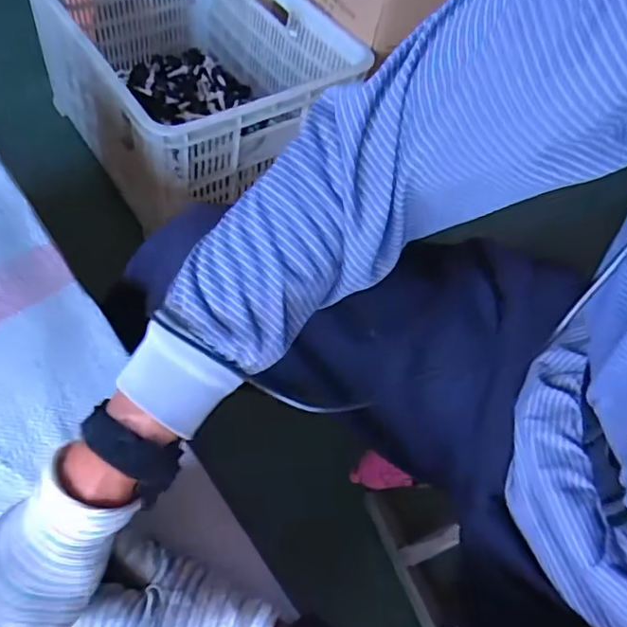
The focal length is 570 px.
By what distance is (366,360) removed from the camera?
1.603 ft

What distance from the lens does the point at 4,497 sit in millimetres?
404

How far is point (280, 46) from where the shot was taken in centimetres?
125.8

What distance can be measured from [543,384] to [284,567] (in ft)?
1.950

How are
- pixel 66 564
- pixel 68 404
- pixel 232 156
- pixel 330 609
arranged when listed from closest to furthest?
pixel 66 564 < pixel 68 404 < pixel 330 609 < pixel 232 156

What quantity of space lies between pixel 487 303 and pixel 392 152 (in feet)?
0.758

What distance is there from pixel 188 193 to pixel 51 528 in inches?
31.38

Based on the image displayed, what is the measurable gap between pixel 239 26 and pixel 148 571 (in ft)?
4.610

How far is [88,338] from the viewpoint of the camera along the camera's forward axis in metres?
0.497

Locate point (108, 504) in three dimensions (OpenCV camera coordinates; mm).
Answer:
(-113, 103, 296)

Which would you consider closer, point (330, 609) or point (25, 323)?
point (25, 323)

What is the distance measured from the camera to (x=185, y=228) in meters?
0.514

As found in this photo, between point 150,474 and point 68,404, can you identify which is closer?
point 150,474

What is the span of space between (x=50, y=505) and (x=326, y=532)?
0.684 metres

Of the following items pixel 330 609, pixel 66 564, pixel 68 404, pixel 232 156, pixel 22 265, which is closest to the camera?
pixel 66 564

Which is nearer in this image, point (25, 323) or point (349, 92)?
point (349, 92)

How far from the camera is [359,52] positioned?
1064mm

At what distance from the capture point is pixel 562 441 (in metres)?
0.405

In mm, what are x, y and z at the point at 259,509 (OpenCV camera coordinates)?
(-92, 301, 876)

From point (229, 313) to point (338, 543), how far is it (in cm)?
70.8

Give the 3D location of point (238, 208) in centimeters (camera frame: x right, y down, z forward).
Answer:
(-4.5, -5.9, 32.0)

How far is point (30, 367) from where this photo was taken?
468 millimetres

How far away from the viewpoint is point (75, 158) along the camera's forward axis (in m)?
1.263
